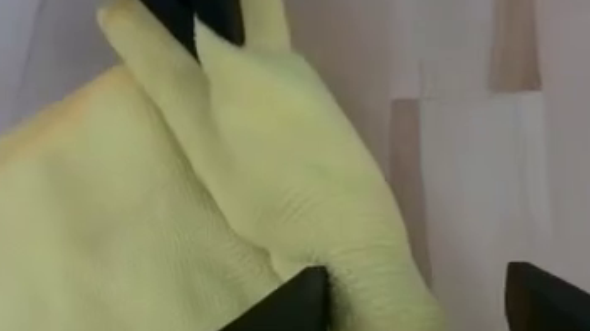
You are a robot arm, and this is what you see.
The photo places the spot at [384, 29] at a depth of 7 inches.
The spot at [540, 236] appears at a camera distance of 5 inches.
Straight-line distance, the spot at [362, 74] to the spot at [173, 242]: 3 inches.
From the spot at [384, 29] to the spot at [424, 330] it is 4 inches.
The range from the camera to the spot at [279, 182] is 5 inches.
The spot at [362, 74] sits 7 inches from the camera.
